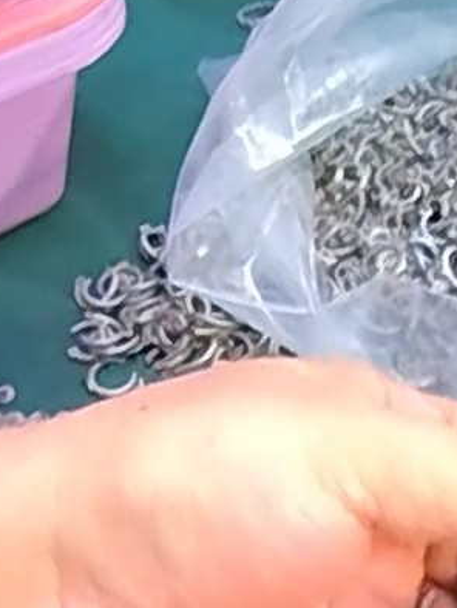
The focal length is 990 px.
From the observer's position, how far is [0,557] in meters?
0.179

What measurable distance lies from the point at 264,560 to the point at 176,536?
0.61 inches

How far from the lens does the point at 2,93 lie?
0.271 m

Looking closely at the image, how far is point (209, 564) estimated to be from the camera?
171 millimetres

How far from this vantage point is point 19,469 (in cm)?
18.3

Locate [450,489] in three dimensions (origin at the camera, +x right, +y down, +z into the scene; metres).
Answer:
(0.039, 0.032, 0.180)

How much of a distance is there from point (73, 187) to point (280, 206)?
10.3 cm

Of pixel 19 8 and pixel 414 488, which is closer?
pixel 414 488

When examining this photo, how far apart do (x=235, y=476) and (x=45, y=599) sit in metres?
0.040

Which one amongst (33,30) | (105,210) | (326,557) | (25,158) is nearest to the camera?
(326,557)

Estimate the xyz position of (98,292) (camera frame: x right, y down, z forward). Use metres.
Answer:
(-0.042, -0.004, 0.318)

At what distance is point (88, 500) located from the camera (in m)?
0.175

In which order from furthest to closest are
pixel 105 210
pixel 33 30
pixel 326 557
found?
pixel 105 210 → pixel 33 30 → pixel 326 557

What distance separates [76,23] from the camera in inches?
10.70

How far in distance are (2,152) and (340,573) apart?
177 mm

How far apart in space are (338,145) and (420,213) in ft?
0.154

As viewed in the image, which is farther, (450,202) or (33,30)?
(450,202)

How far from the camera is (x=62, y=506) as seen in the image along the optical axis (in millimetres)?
177

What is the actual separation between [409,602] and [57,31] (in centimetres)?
17.0

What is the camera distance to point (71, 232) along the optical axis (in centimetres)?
33.9

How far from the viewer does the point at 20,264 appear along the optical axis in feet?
1.091

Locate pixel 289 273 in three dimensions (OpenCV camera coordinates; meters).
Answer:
(0.017, -0.008, 0.276)

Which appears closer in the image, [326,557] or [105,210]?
[326,557]
